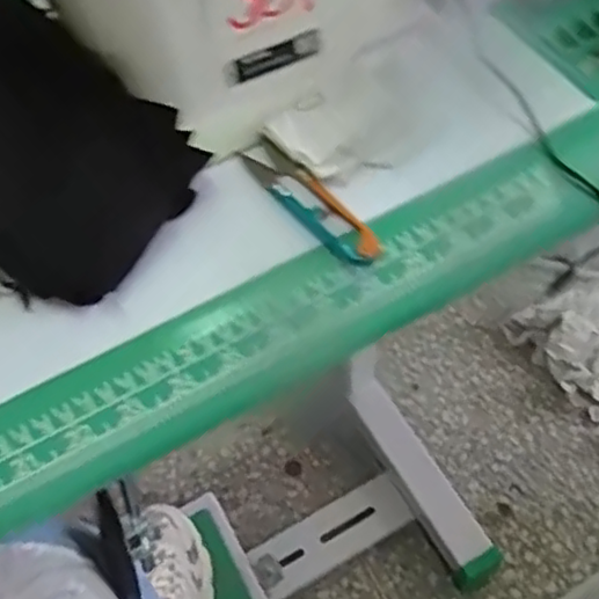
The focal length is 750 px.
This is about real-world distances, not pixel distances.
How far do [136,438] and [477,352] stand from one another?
2.955 ft

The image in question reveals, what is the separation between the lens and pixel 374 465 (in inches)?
41.71

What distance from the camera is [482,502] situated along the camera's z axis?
3.451 ft

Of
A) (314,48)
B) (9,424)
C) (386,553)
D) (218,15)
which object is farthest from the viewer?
(386,553)

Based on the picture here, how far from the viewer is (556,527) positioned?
102.5 centimetres

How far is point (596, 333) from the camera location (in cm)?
112.4

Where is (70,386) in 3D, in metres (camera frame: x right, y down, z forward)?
(-0.104, 0.039, 0.339)

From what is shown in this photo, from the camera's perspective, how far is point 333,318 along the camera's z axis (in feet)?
1.194

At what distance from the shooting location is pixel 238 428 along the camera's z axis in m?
1.126

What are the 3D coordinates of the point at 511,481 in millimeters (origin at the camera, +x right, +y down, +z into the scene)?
(295, 253, 1060)

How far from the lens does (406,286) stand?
373 mm

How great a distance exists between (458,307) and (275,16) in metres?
0.884

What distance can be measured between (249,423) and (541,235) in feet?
2.584

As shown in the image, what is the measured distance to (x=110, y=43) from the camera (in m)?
0.367

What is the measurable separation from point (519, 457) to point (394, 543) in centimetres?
21.9

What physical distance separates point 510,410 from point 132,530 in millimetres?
719

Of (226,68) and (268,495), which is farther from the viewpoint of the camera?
(268,495)

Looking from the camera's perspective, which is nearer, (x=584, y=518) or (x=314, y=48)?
(x=314, y=48)

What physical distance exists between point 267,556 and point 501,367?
450 mm

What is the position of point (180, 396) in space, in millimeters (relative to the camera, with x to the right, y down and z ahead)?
(-55, 45, 348)

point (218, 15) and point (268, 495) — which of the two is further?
point (268, 495)

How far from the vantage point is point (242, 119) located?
42.3 cm

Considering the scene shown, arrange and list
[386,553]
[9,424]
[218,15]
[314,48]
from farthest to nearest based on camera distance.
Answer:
[386,553]
[314,48]
[218,15]
[9,424]
